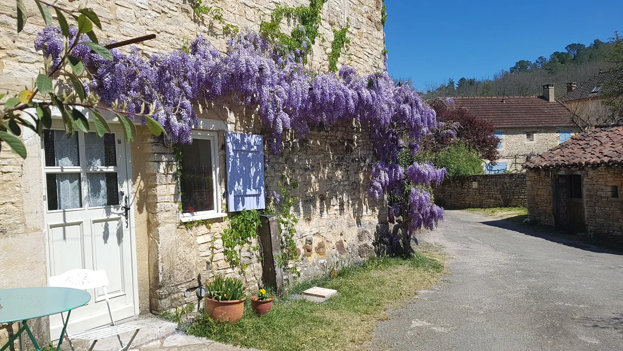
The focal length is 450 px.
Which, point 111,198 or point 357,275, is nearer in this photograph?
point 111,198

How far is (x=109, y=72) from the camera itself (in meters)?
4.20

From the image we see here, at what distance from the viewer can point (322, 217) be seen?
7.11 metres

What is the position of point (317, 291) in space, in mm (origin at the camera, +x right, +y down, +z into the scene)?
(86, 1563, 6066)

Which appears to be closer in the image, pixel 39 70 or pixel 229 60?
pixel 39 70

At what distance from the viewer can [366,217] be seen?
821 cm

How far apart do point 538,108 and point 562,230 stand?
1666 cm

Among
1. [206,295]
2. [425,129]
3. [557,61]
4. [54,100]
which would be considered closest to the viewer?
[54,100]

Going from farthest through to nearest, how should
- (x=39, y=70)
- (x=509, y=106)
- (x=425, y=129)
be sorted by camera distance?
(x=509, y=106), (x=425, y=129), (x=39, y=70)

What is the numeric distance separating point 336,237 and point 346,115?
6.57 ft

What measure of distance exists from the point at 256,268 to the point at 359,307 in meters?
1.40

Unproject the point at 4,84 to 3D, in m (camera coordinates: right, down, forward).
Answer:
(-2.50, -0.74, 3.64)

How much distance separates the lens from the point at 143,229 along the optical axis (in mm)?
4684

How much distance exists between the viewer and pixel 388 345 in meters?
4.36

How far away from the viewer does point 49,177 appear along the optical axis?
3.97m

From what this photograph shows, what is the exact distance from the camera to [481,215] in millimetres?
16266

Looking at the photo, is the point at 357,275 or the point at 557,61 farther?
the point at 557,61

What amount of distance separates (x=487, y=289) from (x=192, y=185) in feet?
14.5

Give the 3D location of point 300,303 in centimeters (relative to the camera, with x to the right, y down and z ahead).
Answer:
(-13, 157, 550)

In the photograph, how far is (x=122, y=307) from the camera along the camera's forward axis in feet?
14.6

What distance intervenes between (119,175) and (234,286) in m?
1.64

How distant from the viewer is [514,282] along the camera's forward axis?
688 centimetres

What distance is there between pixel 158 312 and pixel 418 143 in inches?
250
